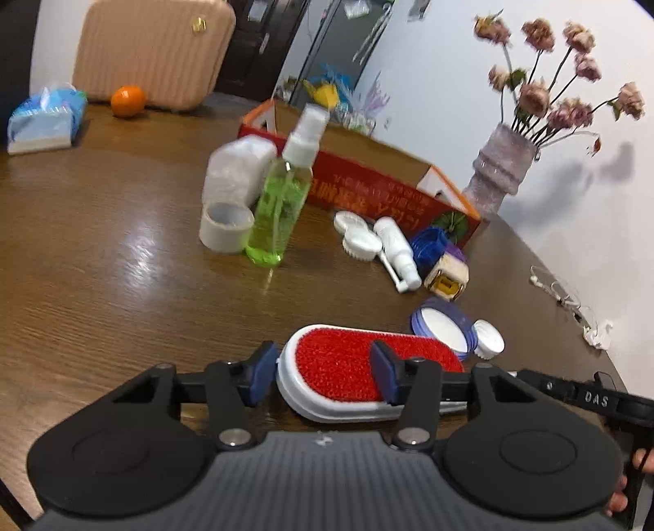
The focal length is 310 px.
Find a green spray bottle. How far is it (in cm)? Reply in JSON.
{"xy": [289, 177], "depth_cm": 20.5}
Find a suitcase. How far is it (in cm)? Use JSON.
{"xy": [164, 47], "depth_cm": 37.1}
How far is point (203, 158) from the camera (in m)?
0.360
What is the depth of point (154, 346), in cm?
15.6
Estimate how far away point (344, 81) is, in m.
2.298
